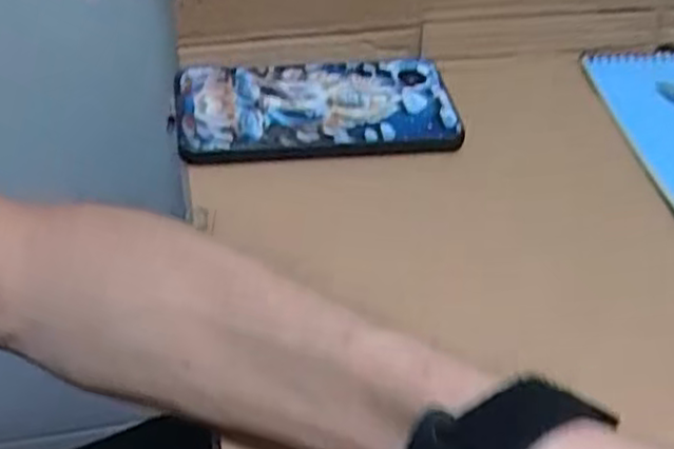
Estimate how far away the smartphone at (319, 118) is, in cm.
44.5
